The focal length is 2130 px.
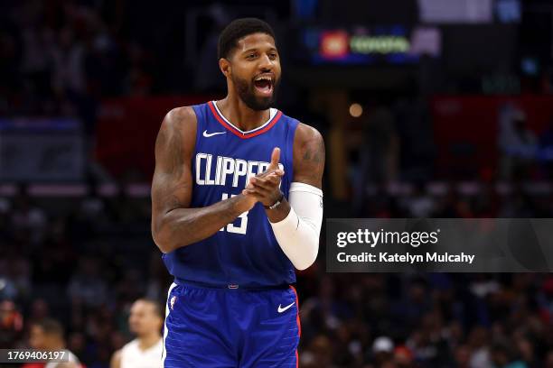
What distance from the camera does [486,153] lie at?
105 ft

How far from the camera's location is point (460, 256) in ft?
31.8

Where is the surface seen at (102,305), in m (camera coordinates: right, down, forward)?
(-2.18, 1.52, 26.67)

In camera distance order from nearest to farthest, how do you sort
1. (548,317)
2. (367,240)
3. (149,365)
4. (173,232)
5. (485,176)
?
(173,232) → (367,240) → (149,365) → (548,317) → (485,176)

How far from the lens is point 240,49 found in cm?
843

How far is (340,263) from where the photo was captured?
9.68 meters

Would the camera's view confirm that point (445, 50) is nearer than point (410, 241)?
No

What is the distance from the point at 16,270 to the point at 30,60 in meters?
8.72

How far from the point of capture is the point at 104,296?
28.3 m

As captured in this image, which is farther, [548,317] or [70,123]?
[70,123]

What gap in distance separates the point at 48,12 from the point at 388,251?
29412 millimetres

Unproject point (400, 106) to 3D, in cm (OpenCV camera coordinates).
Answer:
(184, -115, 3162)

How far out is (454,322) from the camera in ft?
80.0

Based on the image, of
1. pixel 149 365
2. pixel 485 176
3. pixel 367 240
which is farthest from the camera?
pixel 485 176

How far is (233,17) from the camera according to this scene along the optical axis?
38.7 metres

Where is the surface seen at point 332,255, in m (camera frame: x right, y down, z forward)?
(0.26, 0.33, 9.68)

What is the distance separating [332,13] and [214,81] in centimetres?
348

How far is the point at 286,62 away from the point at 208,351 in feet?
76.4

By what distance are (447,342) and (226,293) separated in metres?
15.6

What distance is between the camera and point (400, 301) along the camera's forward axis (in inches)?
1051

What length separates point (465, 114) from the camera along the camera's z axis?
31734mm

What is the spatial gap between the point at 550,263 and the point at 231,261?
1824mm

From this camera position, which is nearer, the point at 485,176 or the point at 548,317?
the point at 548,317
